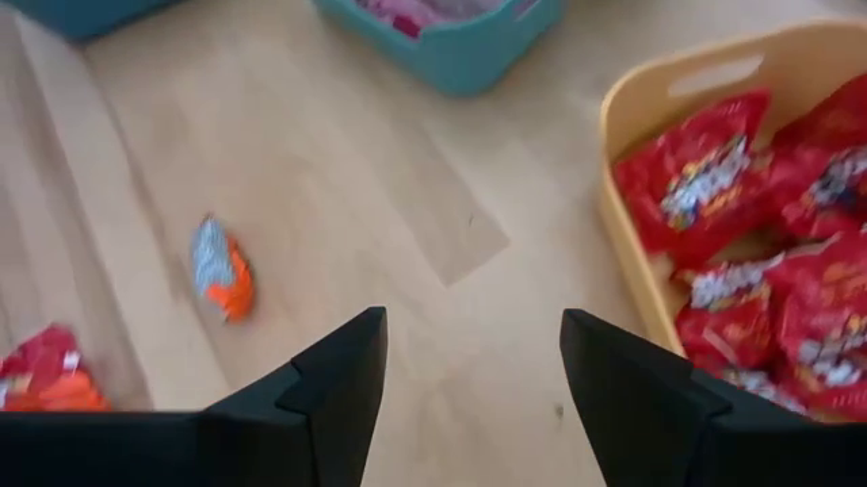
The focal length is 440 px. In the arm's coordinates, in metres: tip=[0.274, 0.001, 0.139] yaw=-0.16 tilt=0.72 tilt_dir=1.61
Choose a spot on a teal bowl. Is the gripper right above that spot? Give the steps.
Teal bowl: at (462, 54)
Spot straight below the gripper: (502, 367)
Error right in the image ≈ -0.013 m
Error up in the image ≈ 0.173 m
Image right, in the arm's axes = (cos(yaw), sin(yaw)) = (cos(-0.16), sin(-0.16)) = (0.987, -0.159)
Image up, in the arm's axes = (-sin(yaw), cos(yaw)) = (0.159, 0.987)
Move = error right × image right + error up × image up = -0.013 × (0.987, -0.159) + 0.173 × (0.159, 0.987) = (0.015, 0.173) m
New position = tip + move = (0.274, 0.001) + (0.015, 0.173) = (0.289, 0.174) m
Length of the move = √(0.015² + 0.173²) = 0.174 m
Lined up (within 0.02 m)? 0.174 ≥ 0.02, so no
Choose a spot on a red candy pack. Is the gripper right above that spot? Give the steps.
Red candy pack: at (724, 322)
Spot straight below the gripper: (502, 367)
Error right in the image ≈ 0.114 m
Error up in the image ≈ 0.018 m
Image right, in the arm's axes = (cos(yaw), sin(yaw)) = (cos(-0.16), sin(-0.16)) = (0.987, -0.159)
Image up, in the arm's axes = (-sin(yaw), cos(yaw)) = (0.159, 0.987)
Move = error right × image right + error up × image up = 0.114 × (0.987, -0.159) + 0.018 × (0.159, 0.987) = (0.115, 0.000) m
New position = tip + move = (0.274, 0.001) + (0.115, 0.000) = (0.389, 0.001) m
Length of the move = √(0.115² + 0.000²) = 0.115 m
Lined up (within 0.02 m)? 0.115 ≥ 0.02, so no
